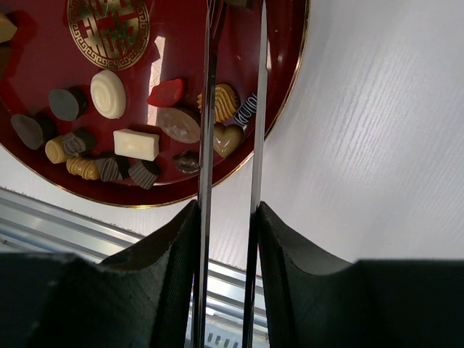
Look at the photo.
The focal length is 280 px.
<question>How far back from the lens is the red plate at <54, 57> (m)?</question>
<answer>0.237 m.</answer>
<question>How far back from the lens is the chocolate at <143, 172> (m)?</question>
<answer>0.246 m.</answer>
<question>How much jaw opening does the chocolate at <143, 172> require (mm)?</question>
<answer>22 mm.</answer>
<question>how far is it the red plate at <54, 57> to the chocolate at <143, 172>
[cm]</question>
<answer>12.2 cm.</answer>
